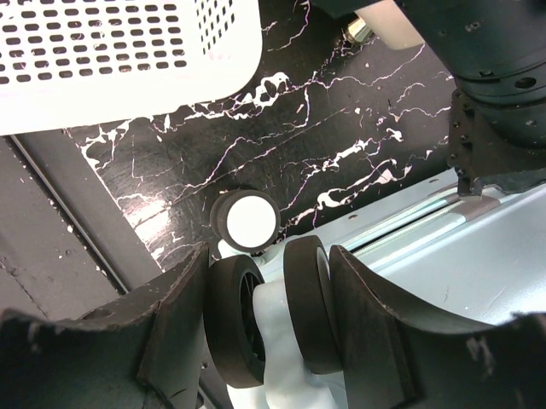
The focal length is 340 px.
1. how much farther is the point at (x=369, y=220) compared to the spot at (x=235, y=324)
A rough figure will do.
~20 cm
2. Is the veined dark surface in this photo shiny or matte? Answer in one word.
Shiny
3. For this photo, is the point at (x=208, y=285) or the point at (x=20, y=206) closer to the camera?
the point at (x=208, y=285)
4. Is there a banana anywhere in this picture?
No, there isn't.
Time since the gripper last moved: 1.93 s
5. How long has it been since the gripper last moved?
1.93 s
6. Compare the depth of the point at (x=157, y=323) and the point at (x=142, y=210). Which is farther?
the point at (x=142, y=210)
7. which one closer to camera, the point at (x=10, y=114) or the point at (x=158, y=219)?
the point at (x=10, y=114)
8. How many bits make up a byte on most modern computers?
Eight bits
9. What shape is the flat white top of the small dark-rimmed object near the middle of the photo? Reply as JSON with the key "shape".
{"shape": "circle"}
